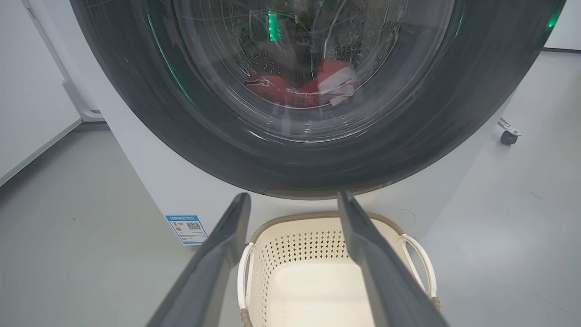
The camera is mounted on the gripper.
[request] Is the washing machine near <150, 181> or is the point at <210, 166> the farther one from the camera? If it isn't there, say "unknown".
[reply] washing machine near <150, 181>
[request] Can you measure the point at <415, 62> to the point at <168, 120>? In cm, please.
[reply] 31.4
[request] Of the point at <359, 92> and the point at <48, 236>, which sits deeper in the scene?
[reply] point at <48, 236>
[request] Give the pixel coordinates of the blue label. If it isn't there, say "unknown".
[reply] <187, 228>
